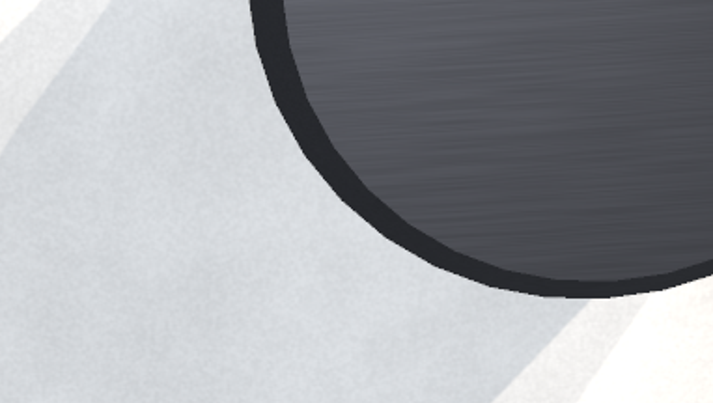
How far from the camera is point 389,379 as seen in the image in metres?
0.228

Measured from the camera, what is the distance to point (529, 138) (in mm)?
180

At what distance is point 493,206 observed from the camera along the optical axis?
182 mm

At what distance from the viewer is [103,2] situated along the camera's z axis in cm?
20.6

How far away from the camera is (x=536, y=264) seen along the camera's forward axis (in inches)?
7.29

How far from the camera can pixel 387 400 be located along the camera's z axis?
0.750ft

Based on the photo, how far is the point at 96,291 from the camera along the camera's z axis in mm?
219
